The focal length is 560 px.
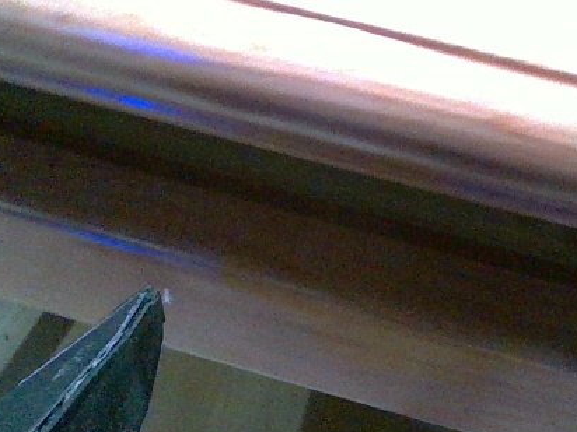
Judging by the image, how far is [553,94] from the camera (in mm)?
68

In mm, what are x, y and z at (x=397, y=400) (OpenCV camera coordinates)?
(24, 41, 125)

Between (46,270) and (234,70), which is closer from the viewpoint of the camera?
(234,70)

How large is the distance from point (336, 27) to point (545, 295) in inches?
2.62

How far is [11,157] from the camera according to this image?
126mm

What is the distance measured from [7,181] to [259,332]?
64 millimetres

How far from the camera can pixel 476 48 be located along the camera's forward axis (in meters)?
0.072

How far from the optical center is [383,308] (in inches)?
4.38

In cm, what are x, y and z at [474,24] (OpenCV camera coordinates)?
(2.6, -2.7, 7.5)

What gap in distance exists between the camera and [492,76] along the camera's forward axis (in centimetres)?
6.9

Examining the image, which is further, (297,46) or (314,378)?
(314,378)

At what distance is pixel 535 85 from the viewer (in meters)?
0.069

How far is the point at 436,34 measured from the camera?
73 millimetres

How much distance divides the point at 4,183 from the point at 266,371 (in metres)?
0.071

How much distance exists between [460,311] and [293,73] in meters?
0.062

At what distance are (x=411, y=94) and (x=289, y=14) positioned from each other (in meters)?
0.021

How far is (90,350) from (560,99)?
7.4cm

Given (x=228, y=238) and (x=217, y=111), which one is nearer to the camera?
(x=217, y=111)

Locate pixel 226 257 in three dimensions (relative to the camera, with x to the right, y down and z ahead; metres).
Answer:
(-0.013, 0.008, 0.117)

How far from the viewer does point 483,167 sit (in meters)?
0.070

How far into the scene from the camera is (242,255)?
0.116 meters
